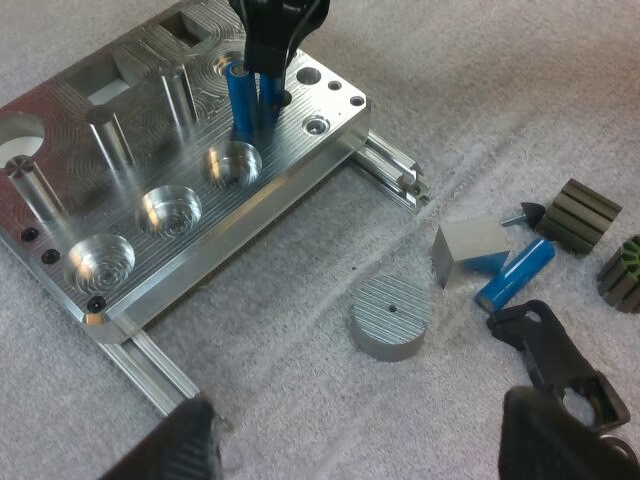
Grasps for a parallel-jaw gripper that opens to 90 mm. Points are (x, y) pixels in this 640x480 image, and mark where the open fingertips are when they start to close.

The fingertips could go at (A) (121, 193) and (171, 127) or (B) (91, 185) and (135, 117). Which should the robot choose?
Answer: B

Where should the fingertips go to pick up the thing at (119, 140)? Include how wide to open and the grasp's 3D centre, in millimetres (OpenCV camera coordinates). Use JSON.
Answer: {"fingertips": [[85, 160], [144, 139]], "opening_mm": 39, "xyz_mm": [-140, -65, 395]}

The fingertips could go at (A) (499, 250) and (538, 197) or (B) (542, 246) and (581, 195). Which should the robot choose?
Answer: B

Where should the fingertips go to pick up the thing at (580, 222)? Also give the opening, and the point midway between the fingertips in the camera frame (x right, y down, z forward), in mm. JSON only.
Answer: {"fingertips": [[542, 190], [623, 236]], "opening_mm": 65, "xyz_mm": [183, -28, 449]}

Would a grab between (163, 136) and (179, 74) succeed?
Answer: Yes

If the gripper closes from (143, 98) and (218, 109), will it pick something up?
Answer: Yes

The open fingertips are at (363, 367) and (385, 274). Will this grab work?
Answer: Yes

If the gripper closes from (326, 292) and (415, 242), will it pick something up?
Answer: No

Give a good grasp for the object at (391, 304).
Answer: [[336, 309], [441, 334]]

